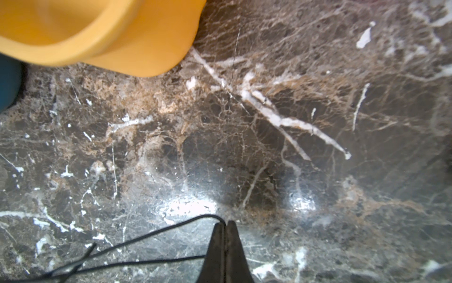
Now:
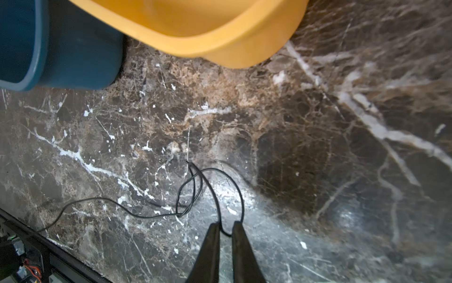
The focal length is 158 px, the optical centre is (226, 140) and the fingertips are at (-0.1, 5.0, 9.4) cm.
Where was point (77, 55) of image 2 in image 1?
out of view
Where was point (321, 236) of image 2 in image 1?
[250, 223]
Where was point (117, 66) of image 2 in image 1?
[15, 85]
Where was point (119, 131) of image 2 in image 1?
[29, 161]
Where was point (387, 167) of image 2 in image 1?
[286, 149]
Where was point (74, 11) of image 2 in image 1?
out of view
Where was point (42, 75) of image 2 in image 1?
out of view
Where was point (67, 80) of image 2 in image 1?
out of view
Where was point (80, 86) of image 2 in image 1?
out of view
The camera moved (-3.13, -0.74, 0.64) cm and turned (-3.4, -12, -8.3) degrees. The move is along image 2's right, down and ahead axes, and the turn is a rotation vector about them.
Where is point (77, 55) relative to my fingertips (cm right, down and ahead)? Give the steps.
In image 1: out of view, so can't triangulate
Depth ≈ 12.5 cm
Right of the camera ≈ -11.8 cm
Down from the camera ≈ -6.3 cm
Offset = (right, down, depth) - fingertips = (-11.8, -6.3, 12.5) - (-0.1, 5.0, 9.4) = (-11.7, -11.3, 3.1) cm
Between the fingers? no
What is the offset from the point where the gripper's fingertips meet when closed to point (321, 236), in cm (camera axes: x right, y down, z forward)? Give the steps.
In image 1: (250, 223)
Lens distortion: small
Corrected for the turn = (250, 223) rotated by (3.4, 12, 8.3) degrees = (272, 220)
Disparity in x = 272 - 321 = -49 px
Pixels from centre = 272 - 226 = 46 px
Depth = (focal length * move right - pixels from centre * move ahead) / disparity = (158 * (-3.13) - 46 * 0.64) / (-49) = (-494.54 - 29.44) / (-49) = -523.98 / (-49) = 10.7 cm
Right of the camera ≈ 6.4 cm
Down from the camera ≈ 6.1 cm
Offset = (right, down, depth) - fingertips = (6.4, 6.1, 10.7) - (-0.1, 5.0, 9.4) = (6.5, 1.1, 1.3) cm
Between the fingers? no
